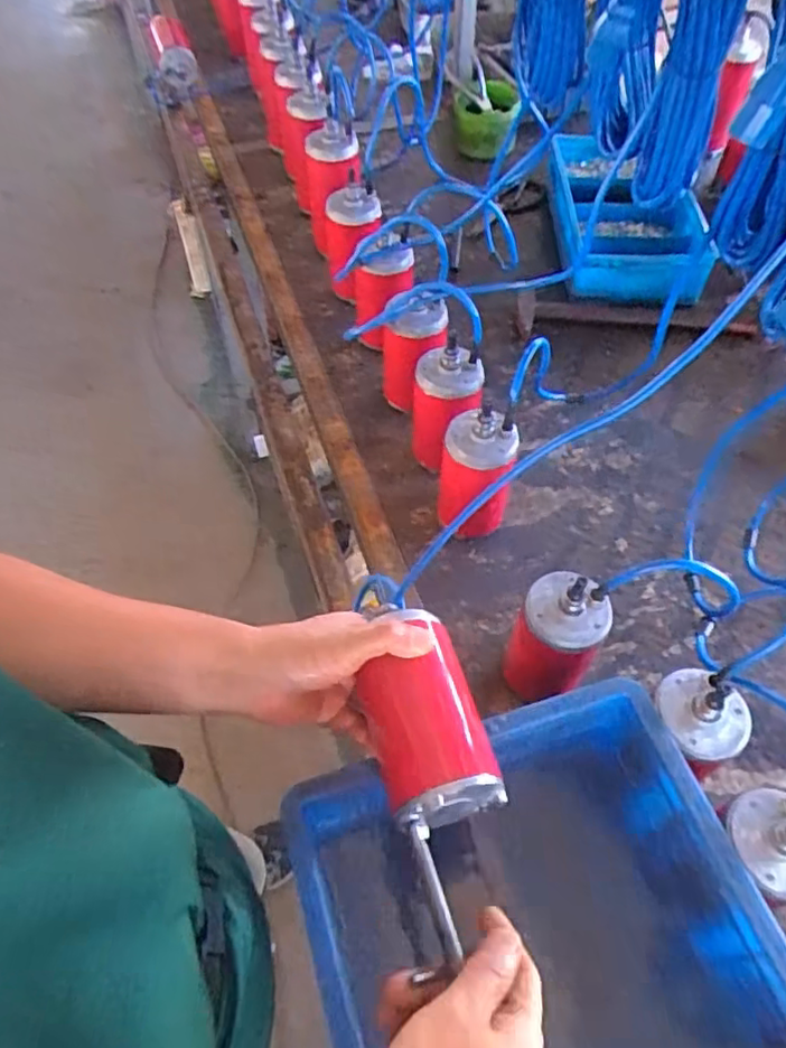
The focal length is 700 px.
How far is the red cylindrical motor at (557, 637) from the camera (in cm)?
64.9
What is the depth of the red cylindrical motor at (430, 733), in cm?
50.8
